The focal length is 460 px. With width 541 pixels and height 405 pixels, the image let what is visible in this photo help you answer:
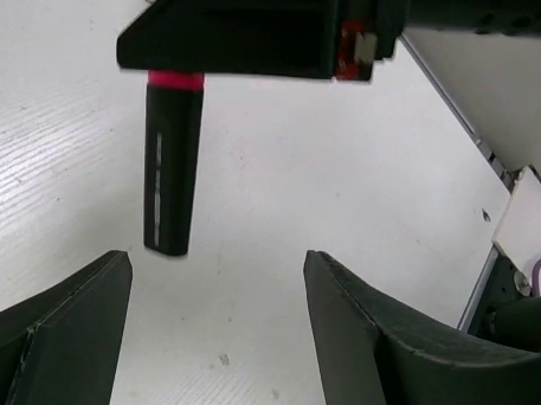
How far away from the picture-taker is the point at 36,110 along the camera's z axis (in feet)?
0.937

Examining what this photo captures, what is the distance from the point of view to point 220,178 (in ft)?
1.169

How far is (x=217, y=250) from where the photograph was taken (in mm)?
331

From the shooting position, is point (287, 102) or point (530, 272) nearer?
point (287, 102)

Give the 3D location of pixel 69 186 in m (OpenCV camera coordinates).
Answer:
(-0.127, -0.010, 0.282)

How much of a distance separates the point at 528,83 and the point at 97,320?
674mm

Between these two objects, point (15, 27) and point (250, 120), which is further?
point (250, 120)

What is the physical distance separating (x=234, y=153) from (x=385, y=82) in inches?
10.32

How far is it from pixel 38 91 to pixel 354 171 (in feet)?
0.949

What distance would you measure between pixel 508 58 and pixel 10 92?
1.975 ft

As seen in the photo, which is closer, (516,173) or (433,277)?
(433,277)

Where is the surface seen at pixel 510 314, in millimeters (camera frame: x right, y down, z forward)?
(232, 109, 464)

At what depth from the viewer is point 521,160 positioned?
2.283 ft

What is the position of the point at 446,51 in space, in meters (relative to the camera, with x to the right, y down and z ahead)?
(0.244, -0.210, 0.664)

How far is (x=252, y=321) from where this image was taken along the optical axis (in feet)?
1.075

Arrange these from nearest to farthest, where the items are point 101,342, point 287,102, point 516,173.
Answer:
point 101,342, point 287,102, point 516,173

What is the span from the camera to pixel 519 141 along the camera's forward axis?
68.4cm

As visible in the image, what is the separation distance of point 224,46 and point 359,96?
0.363 meters

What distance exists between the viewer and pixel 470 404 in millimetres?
51

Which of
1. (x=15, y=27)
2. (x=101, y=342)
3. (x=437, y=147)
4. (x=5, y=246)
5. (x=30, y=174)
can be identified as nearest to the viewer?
(x=101, y=342)

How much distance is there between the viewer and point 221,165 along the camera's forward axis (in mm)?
361

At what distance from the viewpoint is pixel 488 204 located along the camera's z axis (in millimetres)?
593

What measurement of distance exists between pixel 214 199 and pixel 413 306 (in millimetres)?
221
